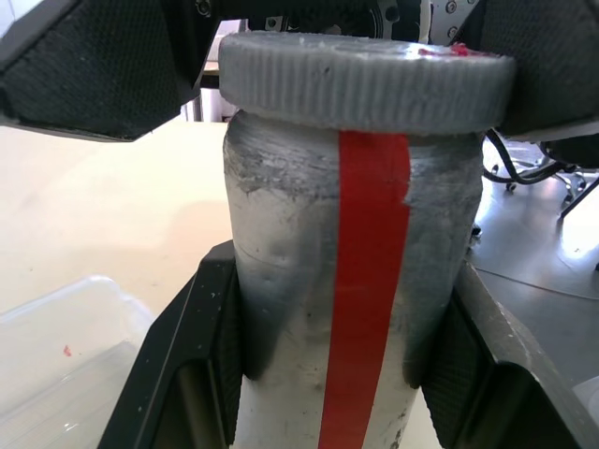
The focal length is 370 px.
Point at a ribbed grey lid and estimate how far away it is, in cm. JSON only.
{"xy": [285, 93], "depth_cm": 5.4}
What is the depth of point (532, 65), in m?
0.058
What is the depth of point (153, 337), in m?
0.063
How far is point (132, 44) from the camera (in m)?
0.065
